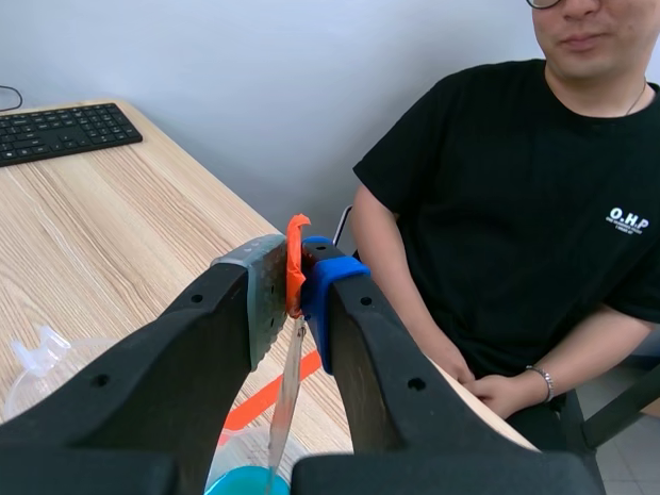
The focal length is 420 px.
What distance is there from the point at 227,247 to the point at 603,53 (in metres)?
0.529

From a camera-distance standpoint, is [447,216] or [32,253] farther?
[447,216]

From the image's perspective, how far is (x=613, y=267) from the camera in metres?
0.622

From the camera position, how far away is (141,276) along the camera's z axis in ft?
1.656

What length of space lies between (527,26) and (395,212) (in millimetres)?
420

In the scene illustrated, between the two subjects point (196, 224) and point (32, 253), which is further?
point (196, 224)

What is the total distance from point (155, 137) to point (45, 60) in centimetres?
25.2

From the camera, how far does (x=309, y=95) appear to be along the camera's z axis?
80.9 cm

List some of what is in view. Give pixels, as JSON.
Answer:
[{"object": "plate", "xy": [47, 385]}, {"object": "blue liquid", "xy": [245, 485]}]

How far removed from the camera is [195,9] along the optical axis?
70.0 cm

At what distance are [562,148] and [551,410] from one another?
17.15 inches

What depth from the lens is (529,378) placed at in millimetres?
648

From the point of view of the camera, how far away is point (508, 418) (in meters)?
0.667

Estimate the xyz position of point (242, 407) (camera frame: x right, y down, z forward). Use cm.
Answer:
(-8.7, 15.8, 41.5)

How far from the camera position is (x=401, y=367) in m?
0.069

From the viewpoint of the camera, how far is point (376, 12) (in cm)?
71.7

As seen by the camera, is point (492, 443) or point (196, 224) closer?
point (492, 443)

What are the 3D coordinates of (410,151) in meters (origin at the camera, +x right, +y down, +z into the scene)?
(0.131, -0.156, 0.676)
